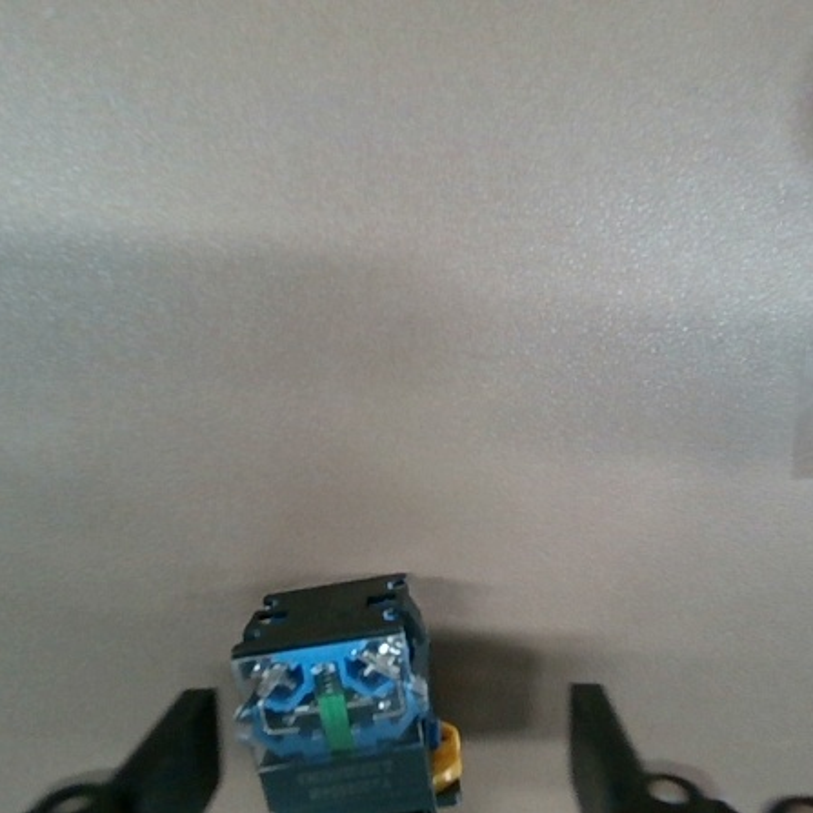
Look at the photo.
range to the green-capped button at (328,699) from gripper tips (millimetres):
34
